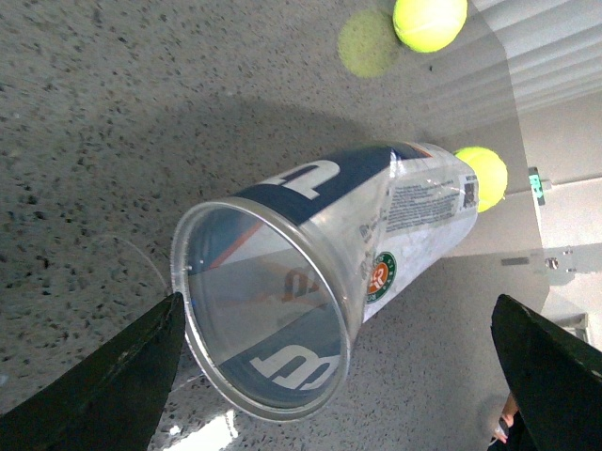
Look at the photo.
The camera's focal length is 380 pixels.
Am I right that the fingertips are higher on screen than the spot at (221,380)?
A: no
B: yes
B
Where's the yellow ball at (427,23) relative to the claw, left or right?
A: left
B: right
B
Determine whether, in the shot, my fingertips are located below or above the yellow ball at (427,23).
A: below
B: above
A
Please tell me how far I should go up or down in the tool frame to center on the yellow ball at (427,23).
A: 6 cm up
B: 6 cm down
A
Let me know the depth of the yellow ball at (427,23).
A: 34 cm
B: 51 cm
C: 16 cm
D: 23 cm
A
